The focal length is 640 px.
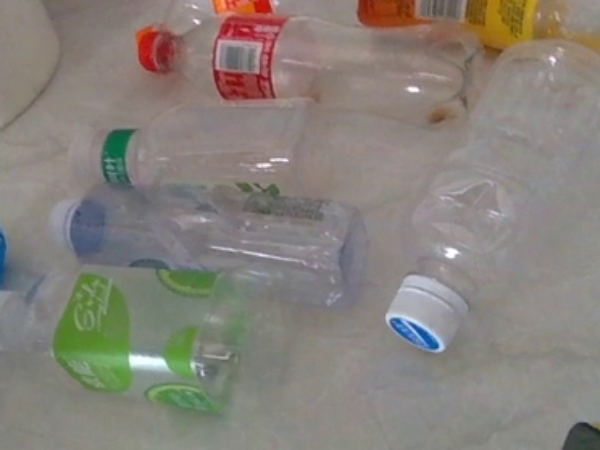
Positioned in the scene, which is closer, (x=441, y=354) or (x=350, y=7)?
(x=441, y=354)

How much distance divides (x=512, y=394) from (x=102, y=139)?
27.1 cm

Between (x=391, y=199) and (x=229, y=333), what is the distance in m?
0.143

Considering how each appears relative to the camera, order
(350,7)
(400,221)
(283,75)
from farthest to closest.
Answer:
(350,7) → (283,75) → (400,221)

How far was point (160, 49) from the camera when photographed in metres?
0.458

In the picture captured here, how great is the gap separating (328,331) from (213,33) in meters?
0.216

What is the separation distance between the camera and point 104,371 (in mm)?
283

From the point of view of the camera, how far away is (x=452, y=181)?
0.989 feet

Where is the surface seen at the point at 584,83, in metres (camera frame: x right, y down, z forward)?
(0.137, -0.069, 0.320)

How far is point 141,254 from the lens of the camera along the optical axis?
33.1cm

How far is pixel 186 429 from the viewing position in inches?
11.98

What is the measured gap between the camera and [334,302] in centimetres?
31.2

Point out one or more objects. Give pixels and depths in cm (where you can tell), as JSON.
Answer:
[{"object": "green-labelled bottle", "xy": [115, 341], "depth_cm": 27.6}, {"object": "clear blue-capped bottle", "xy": [484, 204]}]

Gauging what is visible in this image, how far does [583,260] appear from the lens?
1.064 ft

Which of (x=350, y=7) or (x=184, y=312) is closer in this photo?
(x=184, y=312)

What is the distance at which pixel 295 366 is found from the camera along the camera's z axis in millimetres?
315

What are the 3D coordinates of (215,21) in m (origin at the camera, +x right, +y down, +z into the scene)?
(-0.058, -0.138, 0.426)

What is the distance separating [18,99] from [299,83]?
0.829ft
